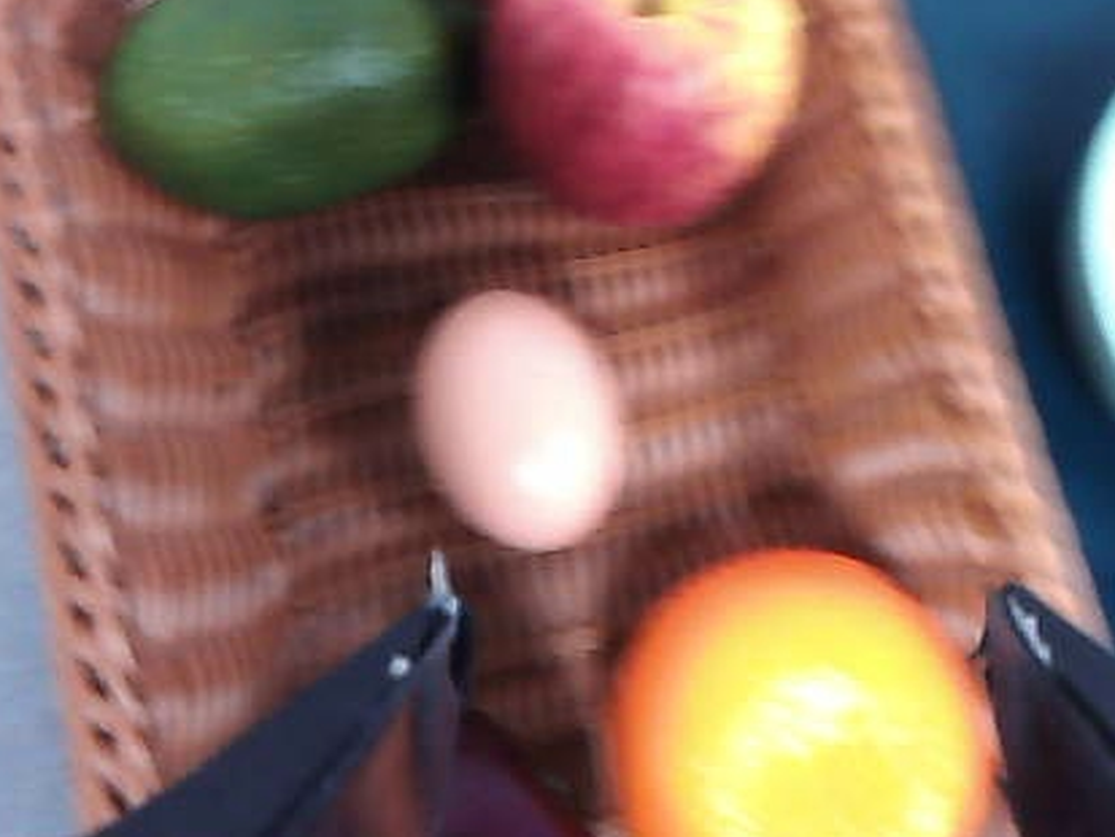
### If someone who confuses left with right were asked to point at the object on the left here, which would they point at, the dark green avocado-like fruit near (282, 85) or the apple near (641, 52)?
the apple

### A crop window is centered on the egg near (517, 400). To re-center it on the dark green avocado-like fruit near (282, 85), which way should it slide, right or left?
left

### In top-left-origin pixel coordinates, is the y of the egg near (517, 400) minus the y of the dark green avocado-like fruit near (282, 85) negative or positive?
positive

